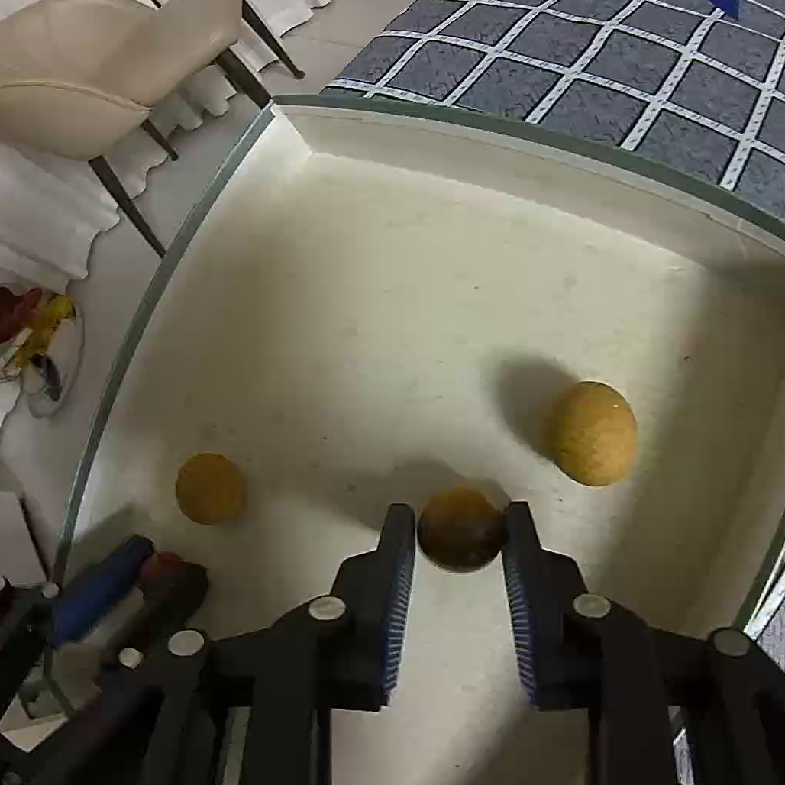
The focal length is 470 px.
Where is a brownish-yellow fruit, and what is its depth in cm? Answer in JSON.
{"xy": [460, 529], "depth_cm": 10.9}
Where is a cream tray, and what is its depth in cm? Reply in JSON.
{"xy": [544, 140], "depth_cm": 12.1}
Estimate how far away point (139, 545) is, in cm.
14.7
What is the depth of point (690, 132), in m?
0.14
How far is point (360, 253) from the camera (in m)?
0.16
